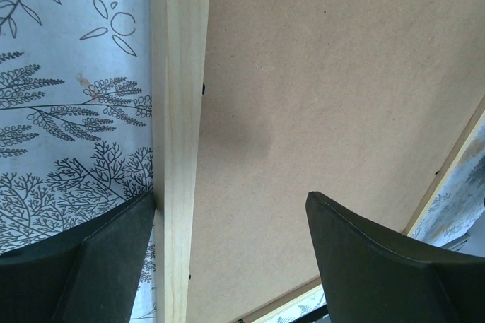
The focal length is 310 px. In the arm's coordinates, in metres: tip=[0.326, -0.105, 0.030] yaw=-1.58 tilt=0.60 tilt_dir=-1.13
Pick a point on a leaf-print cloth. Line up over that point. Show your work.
Leaf-print cloth: pixel (43, 155)
Where the gripper would land: (216, 177)
Gap right in the image ~ -0.069 m
Gap up in the image ~ 0.036 m
Image right, in the arm's axes = (cos(yaw), sin(yaw)) = (cos(-1.58), sin(-1.58)) = (-0.009, -1.000)
Image up, in the arm's axes = (-sin(yaw), cos(yaw)) = (1.000, -0.009)
Move = gap right * image right + gap up * image up = -0.069 * (-0.009, -1.000) + 0.036 * (1.000, -0.009) = (0.037, 0.069) m
Goal = tip + move = (0.326, -0.105) + (0.037, 0.069) = (0.363, -0.036) m
Length of the move = sqrt(0.037**2 + 0.069**2) = 0.078 m
Already lined up (within 0.02 m)? 0.078 >= 0.02, so no
